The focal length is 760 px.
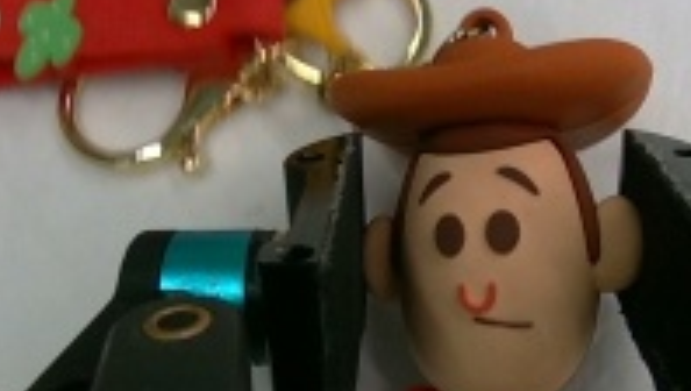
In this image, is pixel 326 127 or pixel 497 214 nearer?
pixel 497 214

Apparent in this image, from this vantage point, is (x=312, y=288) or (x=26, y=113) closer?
(x=312, y=288)

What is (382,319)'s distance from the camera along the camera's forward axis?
0.104 metres

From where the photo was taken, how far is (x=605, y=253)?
0.086 m

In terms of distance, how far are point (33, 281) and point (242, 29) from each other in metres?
0.049

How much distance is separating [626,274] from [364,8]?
65 mm

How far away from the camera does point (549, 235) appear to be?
0.269ft

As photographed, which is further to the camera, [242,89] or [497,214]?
[242,89]

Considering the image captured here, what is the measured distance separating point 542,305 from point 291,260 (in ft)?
0.092

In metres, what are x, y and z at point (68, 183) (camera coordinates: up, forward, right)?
(0.002, 0.121, -0.042)

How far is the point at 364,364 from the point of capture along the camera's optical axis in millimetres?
106

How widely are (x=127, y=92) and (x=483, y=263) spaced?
0.070m

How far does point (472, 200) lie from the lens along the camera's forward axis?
83mm

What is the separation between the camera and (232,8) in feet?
0.405

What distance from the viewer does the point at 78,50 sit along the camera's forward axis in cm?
12.4

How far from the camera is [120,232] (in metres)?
0.117

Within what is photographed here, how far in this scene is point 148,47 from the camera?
12.3 cm

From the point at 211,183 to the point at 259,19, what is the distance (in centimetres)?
2.7

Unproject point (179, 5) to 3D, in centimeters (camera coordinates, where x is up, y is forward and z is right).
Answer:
(3.0, 12.5, -2.6)

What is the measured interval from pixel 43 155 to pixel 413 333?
0.225 ft

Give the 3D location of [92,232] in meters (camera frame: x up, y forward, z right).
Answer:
(-0.006, 0.118, -0.037)
